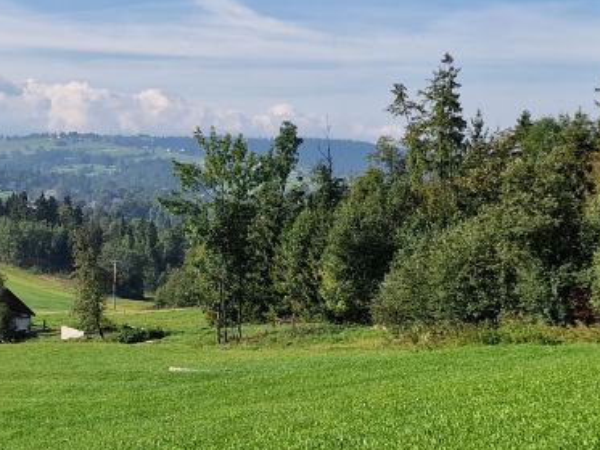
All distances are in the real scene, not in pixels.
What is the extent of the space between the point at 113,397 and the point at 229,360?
19379 millimetres

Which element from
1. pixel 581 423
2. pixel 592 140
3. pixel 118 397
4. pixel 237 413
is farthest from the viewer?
pixel 592 140

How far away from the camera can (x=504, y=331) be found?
49.0 m

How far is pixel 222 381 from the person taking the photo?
38339 millimetres

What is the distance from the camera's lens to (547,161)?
7030cm

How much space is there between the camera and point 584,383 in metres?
24.7

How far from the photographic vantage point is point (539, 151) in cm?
7663

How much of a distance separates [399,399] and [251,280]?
50.7 metres

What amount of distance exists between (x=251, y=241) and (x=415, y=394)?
48653 millimetres

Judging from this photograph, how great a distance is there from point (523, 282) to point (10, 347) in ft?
116

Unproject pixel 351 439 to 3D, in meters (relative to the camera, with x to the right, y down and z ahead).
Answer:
(1.04, 4.61, 20.84)

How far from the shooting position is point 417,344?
50.6 meters

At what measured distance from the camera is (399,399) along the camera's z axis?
86.0 feet

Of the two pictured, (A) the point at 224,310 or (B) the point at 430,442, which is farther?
(A) the point at 224,310

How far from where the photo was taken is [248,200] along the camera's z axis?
74.3 meters

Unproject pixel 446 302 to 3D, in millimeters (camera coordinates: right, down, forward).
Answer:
(9300, 5135, 64178)

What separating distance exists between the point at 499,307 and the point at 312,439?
147 feet

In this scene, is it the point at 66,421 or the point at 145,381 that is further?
the point at 145,381

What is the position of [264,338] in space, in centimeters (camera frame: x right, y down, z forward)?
(-271, 817, 6928)

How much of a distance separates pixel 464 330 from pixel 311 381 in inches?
725

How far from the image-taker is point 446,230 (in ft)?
229

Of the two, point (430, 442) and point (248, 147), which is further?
point (248, 147)

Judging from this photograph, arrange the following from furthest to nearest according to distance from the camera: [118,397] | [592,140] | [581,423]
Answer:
[592,140]
[118,397]
[581,423]
